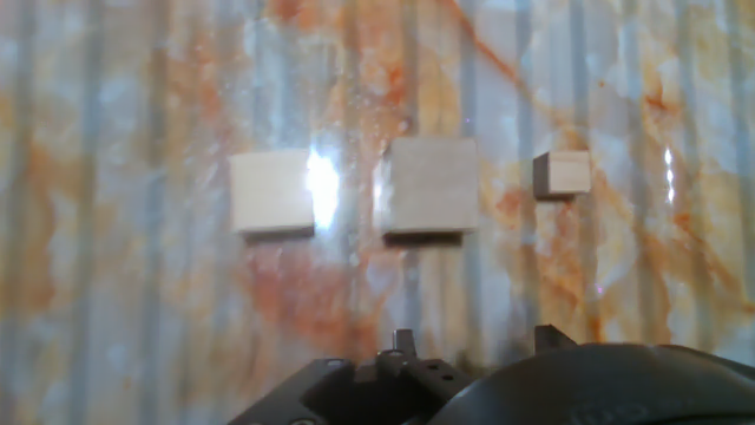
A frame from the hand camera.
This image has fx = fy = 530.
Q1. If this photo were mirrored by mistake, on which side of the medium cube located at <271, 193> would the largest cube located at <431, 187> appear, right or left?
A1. left

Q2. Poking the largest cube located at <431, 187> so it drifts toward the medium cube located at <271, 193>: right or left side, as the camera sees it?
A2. right

